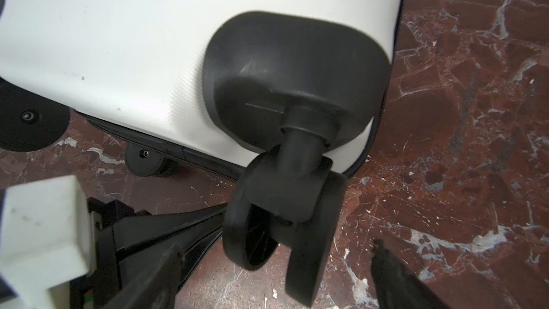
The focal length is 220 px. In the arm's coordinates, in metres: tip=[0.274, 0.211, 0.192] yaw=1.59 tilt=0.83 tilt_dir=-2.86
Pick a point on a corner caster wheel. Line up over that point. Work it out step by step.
Corner caster wheel: at (22, 121)
Where the gripper would land: (313, 227)
Offset right in the picture ≈ -0.215 m
Offset up in the picture ≈ 0.085 m
Picture right, in the arm's axes = (cos(yaw), sin(yaw)) = (cos(1.59), sin(1.59)) = (-0.019, 1.000)
Picture up, in the arm's axes = (-sin(yaw), cos(yaw)) = (-1.000, -0.019)
Move = offset right · picture right + offset up · picture up = -0.215 · (-0.019, 1.000) + 0.085 · (-1.000, -0.019) = (-0.081, -0.217) m
Target = tip + move = (0.274, 0.211) + (-0.081, -0.217) = (0.193, -0.006) m
Length of the move = √((-0.081)² + (-0.217)²) = 0.232 m
Already lined up (within 0.02 m)? 0.232 ≥ 0.02, so no
